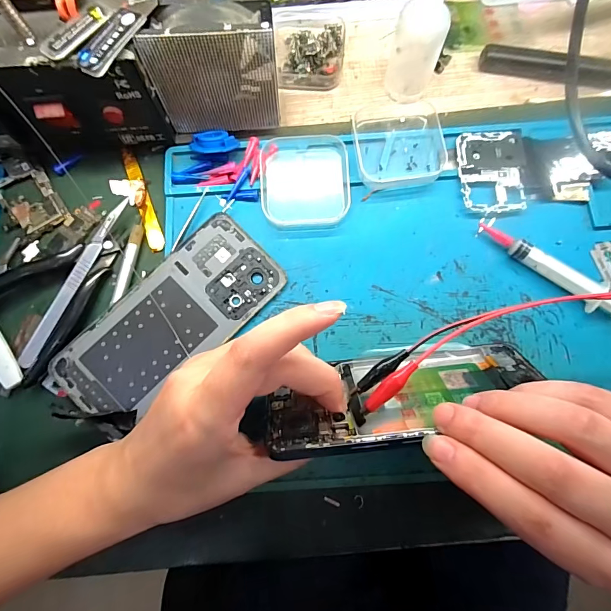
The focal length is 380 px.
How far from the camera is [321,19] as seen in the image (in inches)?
12.35

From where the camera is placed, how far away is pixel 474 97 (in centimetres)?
30.5

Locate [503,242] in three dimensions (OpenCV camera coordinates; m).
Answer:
(0.138, -0.044, 0.266)

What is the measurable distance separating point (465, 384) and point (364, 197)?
0.489ft

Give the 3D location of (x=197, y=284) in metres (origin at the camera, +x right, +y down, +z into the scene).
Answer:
(-0.075, -0.014, 0.265)

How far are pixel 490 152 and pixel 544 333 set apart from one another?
0.137m

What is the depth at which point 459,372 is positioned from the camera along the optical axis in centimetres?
23.7

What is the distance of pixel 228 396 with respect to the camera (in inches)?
6.54

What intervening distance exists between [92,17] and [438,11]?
209 millimetres

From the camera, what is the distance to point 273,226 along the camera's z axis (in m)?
0.279

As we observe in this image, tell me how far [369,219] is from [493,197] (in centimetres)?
8.9

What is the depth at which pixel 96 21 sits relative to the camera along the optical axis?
0.701 ft

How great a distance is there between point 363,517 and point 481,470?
10.7cm

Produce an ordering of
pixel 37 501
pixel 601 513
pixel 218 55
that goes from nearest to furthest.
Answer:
pixel 601 513 < pixel 37 501 < pixel 218 55

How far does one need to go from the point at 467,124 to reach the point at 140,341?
288 mm

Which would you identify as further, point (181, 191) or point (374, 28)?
point (374, 28)

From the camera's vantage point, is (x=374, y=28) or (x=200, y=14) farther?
(x=374, y=28)

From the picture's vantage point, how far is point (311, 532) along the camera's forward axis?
241mm

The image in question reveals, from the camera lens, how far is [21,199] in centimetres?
28.5

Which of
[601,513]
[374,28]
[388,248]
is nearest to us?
[601,513]

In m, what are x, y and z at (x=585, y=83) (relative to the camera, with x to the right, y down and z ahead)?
(0.219, -0.174, 0.297)

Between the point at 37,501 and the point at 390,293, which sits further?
the point at 390,293

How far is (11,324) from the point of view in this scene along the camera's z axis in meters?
0.268
